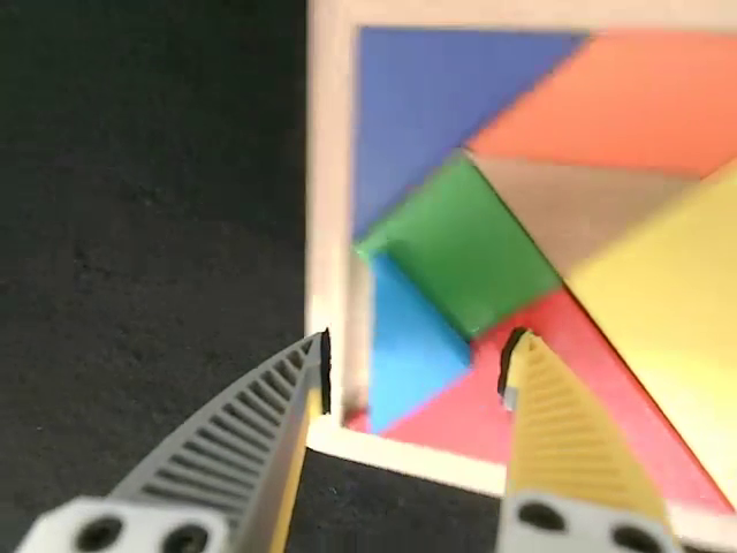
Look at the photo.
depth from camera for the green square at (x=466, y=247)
About 13.3 cm.

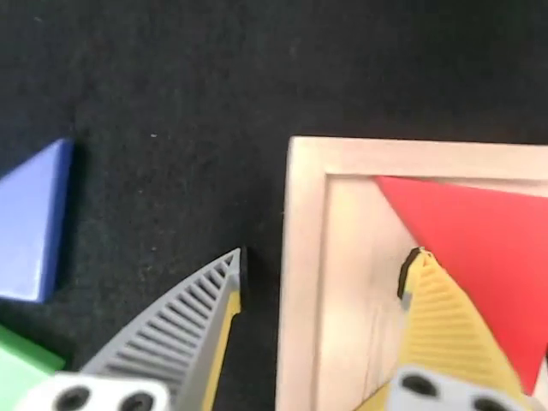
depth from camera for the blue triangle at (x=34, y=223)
About 10.4 cm.

